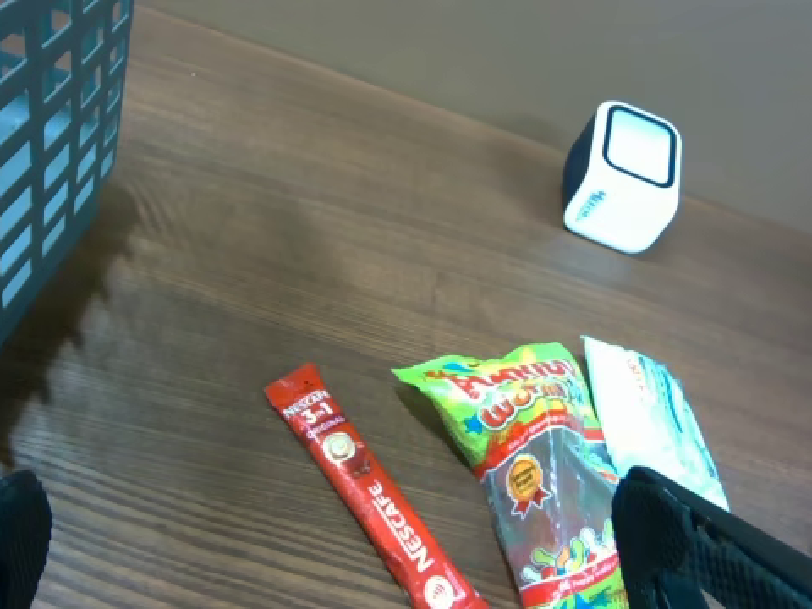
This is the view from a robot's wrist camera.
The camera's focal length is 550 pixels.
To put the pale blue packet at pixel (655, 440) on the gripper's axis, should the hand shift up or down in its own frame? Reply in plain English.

Move the gripper down.

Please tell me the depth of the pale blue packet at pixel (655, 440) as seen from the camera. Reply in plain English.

It's 13.2 inches away.

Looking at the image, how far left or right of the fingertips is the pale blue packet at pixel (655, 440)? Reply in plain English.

7.8 inches right, approximately.

